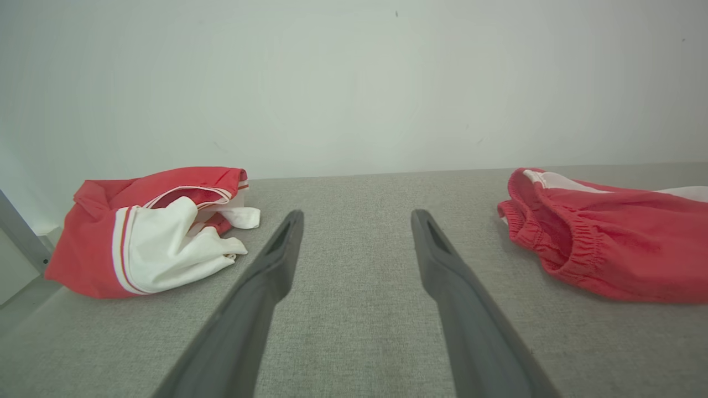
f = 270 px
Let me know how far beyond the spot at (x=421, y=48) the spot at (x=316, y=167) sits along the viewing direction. about 4.7 inches
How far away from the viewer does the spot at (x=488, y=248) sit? about 10.3 inches
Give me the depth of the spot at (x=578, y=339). about 7.3 inches
